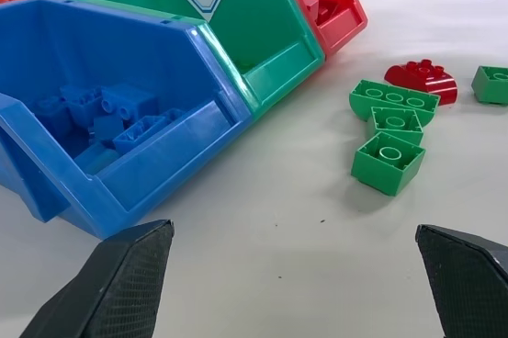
| the green block at column 387, row 162 depth (from camera) (centimetres) | 21.4 |
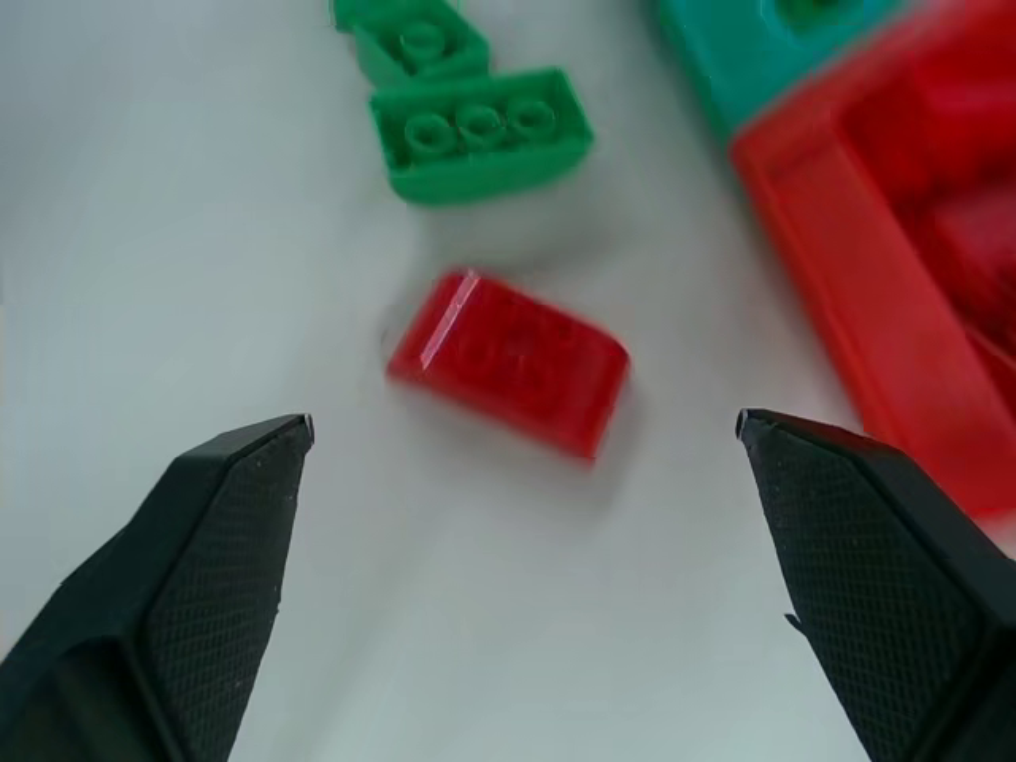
| the green block at column 464, row 142 depth (from camera) (centimetres) | 18.0 |
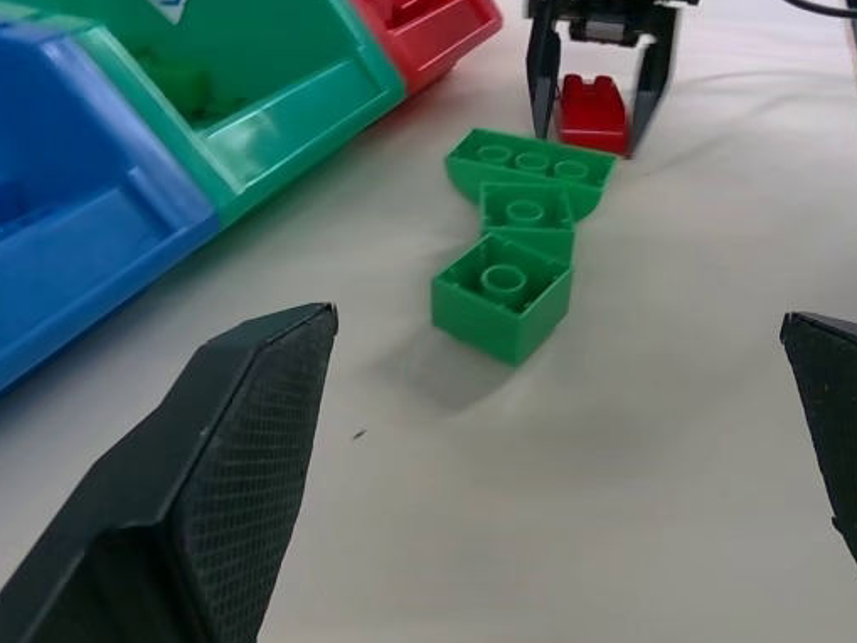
| the green block at column 502, row 298 depth (from camera) (centimetres) | 19.4 |
